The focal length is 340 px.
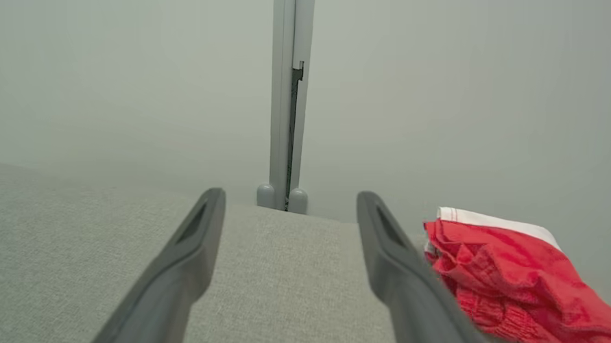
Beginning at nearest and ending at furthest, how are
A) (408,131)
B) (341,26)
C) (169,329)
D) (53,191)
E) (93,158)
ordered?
(169,329)
(53,191)
(341,26)
(408,131)
(93,158)

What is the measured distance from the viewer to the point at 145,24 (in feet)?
1.988

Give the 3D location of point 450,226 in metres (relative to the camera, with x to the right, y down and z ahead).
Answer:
(0.144, 0.055, 0.337)

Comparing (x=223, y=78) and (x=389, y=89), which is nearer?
(x=389, y=89)

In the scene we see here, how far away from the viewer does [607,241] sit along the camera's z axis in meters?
0.601

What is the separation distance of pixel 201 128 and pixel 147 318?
0.647 metres

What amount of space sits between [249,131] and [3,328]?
487mm

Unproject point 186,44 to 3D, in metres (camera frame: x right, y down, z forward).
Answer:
(-0.218, -0.232, 0.608)

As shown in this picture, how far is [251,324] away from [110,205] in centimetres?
24.6

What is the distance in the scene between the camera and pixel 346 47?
22.03 inches

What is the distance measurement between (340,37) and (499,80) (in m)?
0.260

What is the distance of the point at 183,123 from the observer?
2.213 ft

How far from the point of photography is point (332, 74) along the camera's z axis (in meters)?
0.583

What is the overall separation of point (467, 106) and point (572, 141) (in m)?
0.179

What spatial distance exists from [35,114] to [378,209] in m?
0.928

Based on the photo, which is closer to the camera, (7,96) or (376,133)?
(376,133)

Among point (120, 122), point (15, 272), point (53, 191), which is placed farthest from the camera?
point (120, 122)

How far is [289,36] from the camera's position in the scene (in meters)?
0.573

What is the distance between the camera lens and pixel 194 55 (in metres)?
0.613

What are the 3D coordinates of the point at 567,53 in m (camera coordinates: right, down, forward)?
(0.387, -0.175, 0.502)

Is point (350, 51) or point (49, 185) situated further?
point (350, 51)

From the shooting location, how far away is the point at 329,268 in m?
0.318

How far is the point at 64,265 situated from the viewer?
0.282 m
